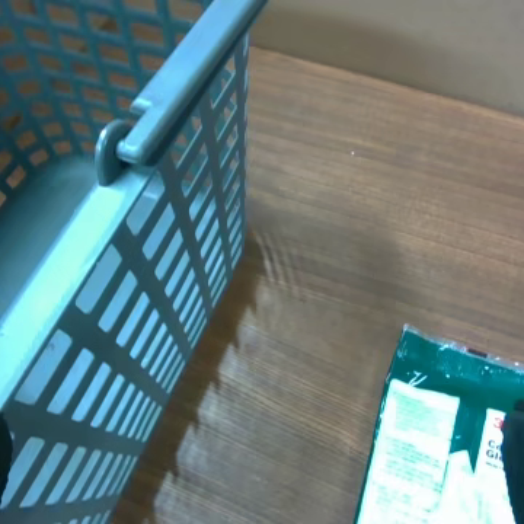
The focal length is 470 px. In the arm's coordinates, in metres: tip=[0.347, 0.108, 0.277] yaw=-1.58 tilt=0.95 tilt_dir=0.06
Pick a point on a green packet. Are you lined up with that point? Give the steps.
Green packet: at (454, 387)
Where the gripper would land, going straight down: (293, 493)
Offset right in the picture: about 0.125 m
Offset up in the picture: about 0.072 m
Picture right, in the arm's axes = (cos(yaw), sin(yaw)) = (cos(-1.58), sin(-1.58)) = (-0.009, -1.000)
Picture up, in the arm's axes = (-sin(yaw), cos(yaw)) = (1.000, -0.009)
Move = offset right * picture right + offset up * picture up = 0.125 * (-0.009, -1.000) + 0.072 * (1.000, -0.009) = (0.071, -0.126) m
Target = tip + move = (0.347, 0.108) + (0.071, -0.126) = (0.418, -0.018) m
Distance to move = sqrt(0.071^2 + (-0.126)^2) = 0.145 m
Lined up (within 0.02 m)? 0.145 >= 0.02, so no
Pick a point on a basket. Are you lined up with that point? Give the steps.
Basket: at (18, 144)
Where the gripper would land, going straight down: (293, 493)
Offset right in the picture: about -0.248 m
Offset up in the picture: about 0.293 m
Picture right, in the arm's axes = (cos(yaw), sin(yaw)) = (cos(-1.58), sin(-1.58)) = (-0.009, -1.000)
Picture up, in the arm's axes = (-sin(yaw), cos(yaw)) = (1.000, -0.009)
Move = offset right * picture right + offset up * picture up = -0.248 * (-0.009, -1.000) + 0.293 * (1.000, -0.009) = (0.295, 0.245) m
Target = tip + move = (0.347, 0.108) + (0.295, 0.245) = (0.642, 0.353) m
Distance to move = sqrt(0.295^2 + 0.245^2) = 0.383 m
Lined up (within 0.02 m)? 0.383 >= 0.02, so no
